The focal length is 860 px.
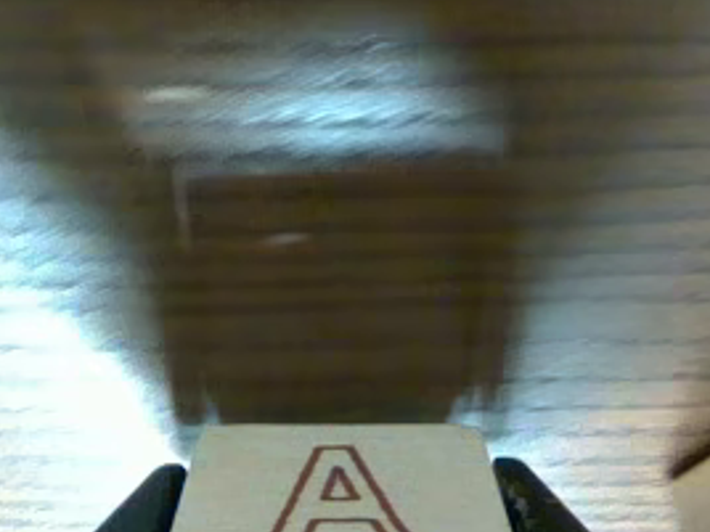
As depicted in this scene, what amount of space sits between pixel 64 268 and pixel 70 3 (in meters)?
0.028

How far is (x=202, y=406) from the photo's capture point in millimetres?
97

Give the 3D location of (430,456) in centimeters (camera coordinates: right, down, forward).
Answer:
(0.8, 2.0, 9.2)

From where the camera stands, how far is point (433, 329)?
0.090 metres

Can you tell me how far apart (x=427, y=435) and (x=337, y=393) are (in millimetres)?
11

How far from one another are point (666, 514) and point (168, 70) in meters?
0.086

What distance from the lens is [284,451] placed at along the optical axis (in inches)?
3.61

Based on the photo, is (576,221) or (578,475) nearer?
(576,221)

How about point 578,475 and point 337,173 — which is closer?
point 337,173

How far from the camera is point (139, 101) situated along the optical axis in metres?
0.072

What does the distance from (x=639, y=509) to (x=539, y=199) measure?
53mm

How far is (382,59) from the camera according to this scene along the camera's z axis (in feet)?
0.230

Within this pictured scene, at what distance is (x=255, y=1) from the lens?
0.066 metres

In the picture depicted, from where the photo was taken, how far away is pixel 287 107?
7.3 centimetres

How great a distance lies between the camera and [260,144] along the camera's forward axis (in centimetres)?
7.5

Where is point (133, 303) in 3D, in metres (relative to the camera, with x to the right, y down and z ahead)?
(-0.022, 0.004, 0.086)

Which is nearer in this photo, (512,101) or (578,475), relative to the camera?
(512,101)

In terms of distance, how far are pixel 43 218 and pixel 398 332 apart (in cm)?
3.7

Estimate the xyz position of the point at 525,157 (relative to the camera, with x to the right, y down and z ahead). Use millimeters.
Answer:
(15, -10, 77)

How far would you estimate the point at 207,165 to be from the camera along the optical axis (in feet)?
0.249

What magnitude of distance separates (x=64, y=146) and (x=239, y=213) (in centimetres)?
1.7
